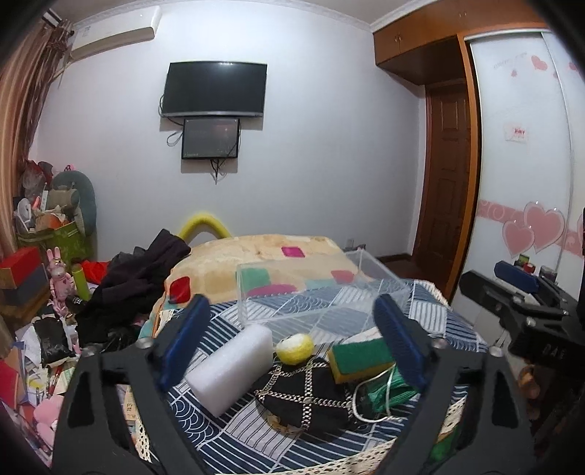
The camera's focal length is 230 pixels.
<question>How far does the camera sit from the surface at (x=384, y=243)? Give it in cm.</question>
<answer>Close to 223.9 cm.</answer>
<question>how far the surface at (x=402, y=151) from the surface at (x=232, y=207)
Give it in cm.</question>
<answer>The distance is about 173.6 cm.</answer>
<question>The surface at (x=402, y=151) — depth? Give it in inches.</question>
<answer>About 78.3 in from the camera.</answer>
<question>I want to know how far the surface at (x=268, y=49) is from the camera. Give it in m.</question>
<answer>The depth is 1.309 m.</answer>
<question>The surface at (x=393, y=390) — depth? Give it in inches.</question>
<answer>7.1 in, roughly.</answer>
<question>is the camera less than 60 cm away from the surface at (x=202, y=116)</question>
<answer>No.</answer>
